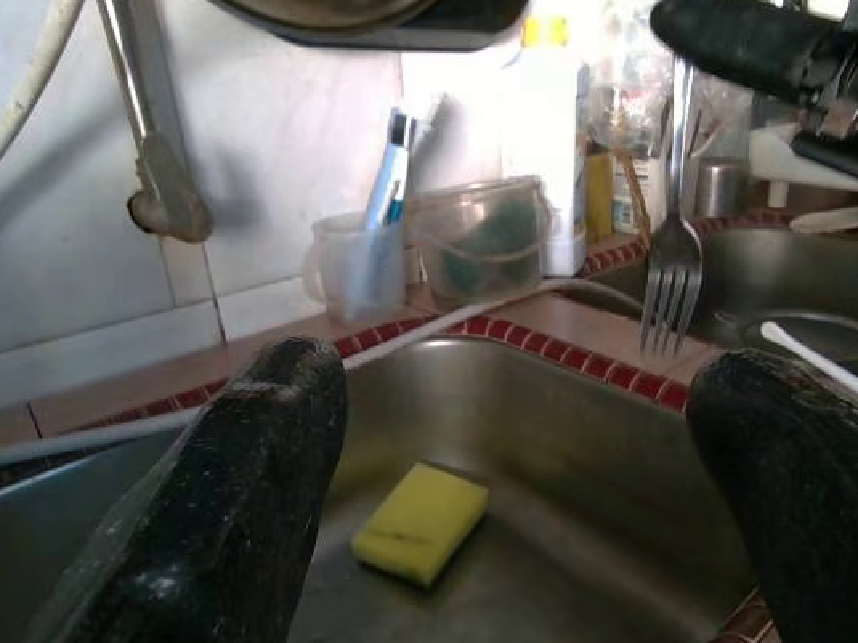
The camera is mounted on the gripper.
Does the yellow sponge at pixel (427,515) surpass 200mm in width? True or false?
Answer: false
